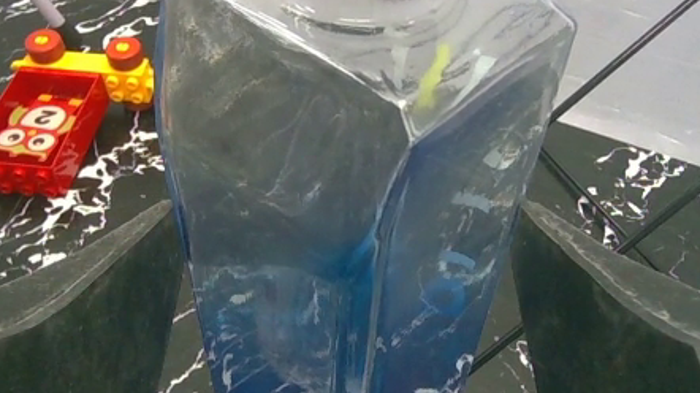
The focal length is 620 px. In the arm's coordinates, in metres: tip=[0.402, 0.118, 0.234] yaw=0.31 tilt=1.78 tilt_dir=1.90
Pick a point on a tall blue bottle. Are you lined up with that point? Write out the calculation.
Tall blue bottle: at (355, 225)
Where the gripper would land if lowered straight down: below the image
Offset right in the image ≈ -0.001 m
Offset up in the image ≈ -0.032 m (measured in the arm's xy plane; from this camera angle, the point appears above the landing spot)
Image right, in the arm's axes = (cos(yaw), sin(yaw)) = (cos(0.31), sin(0.31)) = (0.952, 0.305)
Image up, in the arm's axes = (-sin(yaw), cos(yaw)) = (-0.305, 0.952)
Move = offset right · image right + offset up · image up = -0.001 · (0.952, 0.305) + (-0.032) · (-0.305, 0.952) = (0.009, -0.031) m
New position = tip + move = (0.402, 0.118) + (0.009, -0.031) = (0.411, 0.087) m
Distance to move = √(0.009² + (-0.031)²) = 0.032 m
Lined up (within 0.02 m)? 0.032 ≥ 0.02, so no
